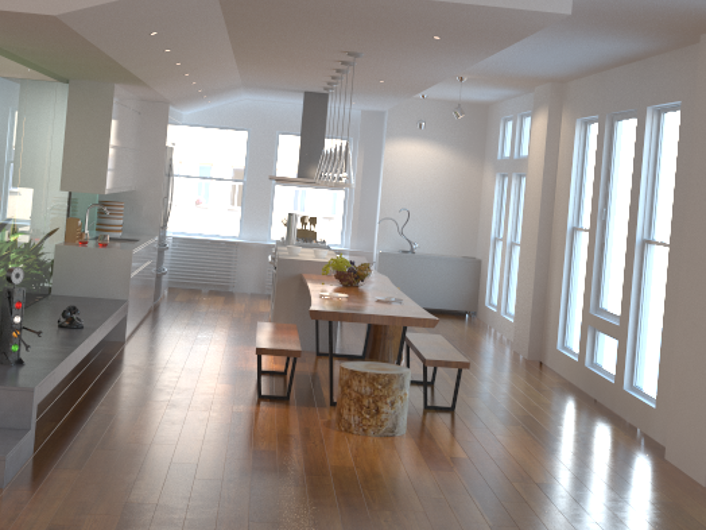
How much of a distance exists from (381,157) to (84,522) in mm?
10621

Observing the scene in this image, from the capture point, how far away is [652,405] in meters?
8.37

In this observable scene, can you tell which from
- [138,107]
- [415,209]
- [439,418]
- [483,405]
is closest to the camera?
[439,418]

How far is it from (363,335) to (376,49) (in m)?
4.77

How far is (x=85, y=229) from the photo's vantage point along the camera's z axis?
38.8ft

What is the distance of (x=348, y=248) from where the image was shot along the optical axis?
15912 mm

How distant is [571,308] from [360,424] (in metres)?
3.87

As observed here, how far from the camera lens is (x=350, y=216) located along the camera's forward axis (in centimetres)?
1588

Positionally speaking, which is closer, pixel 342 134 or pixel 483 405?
pixel 483 405

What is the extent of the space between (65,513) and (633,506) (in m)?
2.92

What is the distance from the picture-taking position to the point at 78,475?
6.16 meters

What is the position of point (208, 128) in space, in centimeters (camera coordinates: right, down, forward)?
(-191, -180, 1580)

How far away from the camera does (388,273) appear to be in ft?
49.2

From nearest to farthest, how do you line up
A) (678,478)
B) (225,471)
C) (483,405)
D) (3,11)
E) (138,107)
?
1. (3,11)
2. (225,471)
3. (678,478)
4. (483,405)
5. (138,107)

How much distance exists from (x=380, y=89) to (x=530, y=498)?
632cm

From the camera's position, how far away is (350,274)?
992cm

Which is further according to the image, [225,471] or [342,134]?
[342,134]

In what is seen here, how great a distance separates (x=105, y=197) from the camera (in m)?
13.1

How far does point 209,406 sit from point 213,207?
312 inches

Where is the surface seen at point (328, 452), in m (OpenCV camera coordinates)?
(-0.14, 1.09, 7.09)

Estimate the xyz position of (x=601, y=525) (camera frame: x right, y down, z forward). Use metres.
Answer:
(1.23, 1.28, 5.98)

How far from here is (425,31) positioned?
712cm

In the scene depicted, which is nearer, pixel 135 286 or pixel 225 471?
pixel 225 471
